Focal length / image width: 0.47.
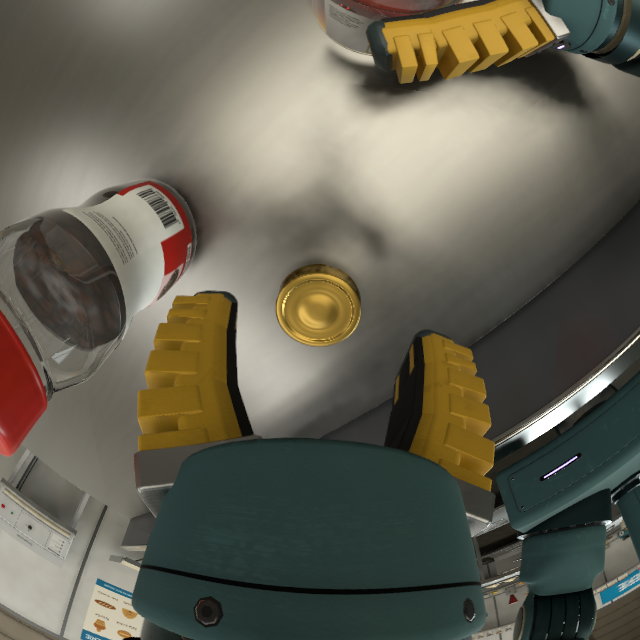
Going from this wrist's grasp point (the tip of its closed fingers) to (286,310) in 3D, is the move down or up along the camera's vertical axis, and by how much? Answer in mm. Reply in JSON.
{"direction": "up", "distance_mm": 20}

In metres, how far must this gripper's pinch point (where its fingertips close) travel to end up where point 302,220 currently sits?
0.100

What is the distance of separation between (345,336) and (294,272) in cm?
5.6

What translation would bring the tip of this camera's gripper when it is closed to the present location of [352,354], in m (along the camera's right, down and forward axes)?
(0.025, 0.013, 0.117)

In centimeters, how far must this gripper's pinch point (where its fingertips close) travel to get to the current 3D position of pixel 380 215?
10.6

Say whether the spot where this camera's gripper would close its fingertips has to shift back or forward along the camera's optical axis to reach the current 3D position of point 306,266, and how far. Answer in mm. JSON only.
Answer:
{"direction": "forward", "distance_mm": 78}

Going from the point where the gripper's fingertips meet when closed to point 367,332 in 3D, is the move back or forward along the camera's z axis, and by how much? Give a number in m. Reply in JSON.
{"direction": "forward", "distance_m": 0.106}

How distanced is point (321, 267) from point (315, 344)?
56 millimetres

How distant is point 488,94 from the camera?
128 millimetres

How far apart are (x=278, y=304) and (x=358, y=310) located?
0.053 meters

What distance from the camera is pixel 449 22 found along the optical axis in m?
0.064

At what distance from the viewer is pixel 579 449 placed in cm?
27.1

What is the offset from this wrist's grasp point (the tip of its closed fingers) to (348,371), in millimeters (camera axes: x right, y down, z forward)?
(23, 28, 127)

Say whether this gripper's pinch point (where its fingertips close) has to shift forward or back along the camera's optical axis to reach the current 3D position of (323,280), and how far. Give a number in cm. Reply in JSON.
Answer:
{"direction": "forward", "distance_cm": 7.0}

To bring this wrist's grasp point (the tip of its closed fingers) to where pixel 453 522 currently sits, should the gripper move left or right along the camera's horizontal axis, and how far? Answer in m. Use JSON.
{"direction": "right", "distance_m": 0.021}

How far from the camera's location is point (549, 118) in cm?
12.8

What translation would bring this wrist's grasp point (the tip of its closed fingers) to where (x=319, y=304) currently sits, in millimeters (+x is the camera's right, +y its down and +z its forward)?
(-1, -24, 79)

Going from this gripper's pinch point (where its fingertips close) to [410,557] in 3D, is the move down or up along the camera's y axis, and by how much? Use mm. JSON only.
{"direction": "down", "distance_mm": 17}

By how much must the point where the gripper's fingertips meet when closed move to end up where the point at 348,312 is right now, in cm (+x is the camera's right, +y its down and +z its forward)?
(1.8, -1.9, 8.3)

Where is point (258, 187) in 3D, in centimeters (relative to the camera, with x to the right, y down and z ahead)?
(-3.8, -8.1, 17.0)
